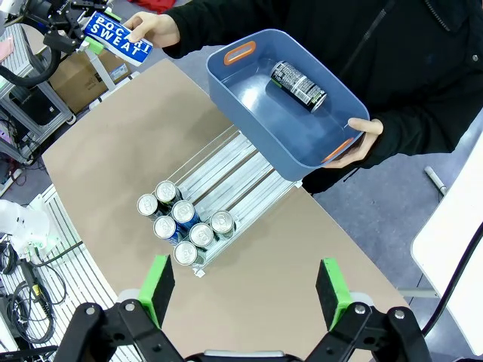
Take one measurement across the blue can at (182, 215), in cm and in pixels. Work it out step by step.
True size ≈ 5.0 cm
Edges: (176, 221), (193, 207)
Apparent size = √((193 - 176)² + (221 - 207)²) = 22 px
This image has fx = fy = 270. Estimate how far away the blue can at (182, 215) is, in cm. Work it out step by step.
Distance from the camera = focal length × true size / apparent size = 270 × 5.0 / 22 = 61.4 cm
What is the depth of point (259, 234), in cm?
71.4
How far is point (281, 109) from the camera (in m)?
0.545
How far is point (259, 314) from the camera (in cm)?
65.0
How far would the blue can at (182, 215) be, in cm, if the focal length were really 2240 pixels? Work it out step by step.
Distance from the camera = focal length × true size / apparent size = 2240 × 5.0 / 22 = 509.1 cm
